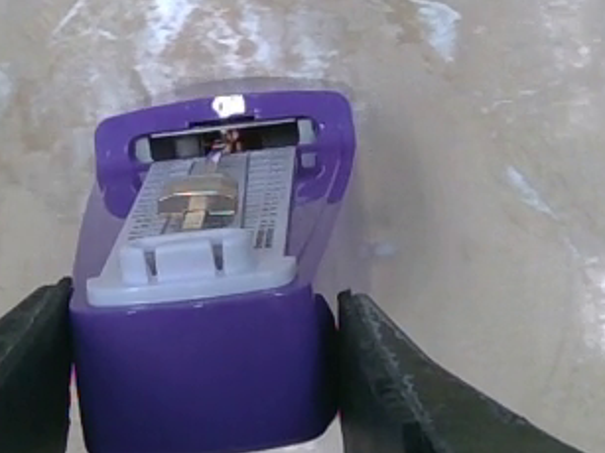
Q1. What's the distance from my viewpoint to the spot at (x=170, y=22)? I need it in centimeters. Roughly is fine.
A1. The spot at (x=170, y=22) sits about 32 cm away.

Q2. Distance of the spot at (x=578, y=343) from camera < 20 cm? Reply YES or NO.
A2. NO

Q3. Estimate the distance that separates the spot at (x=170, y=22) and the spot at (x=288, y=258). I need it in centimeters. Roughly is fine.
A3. I'd say 20 cm.

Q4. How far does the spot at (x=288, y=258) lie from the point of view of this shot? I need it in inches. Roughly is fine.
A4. Estimated at 5 in.

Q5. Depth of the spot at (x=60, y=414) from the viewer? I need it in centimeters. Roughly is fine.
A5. I'd estimate 13 cm.

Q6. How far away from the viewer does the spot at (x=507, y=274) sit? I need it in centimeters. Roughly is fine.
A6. Close to 33 cm.

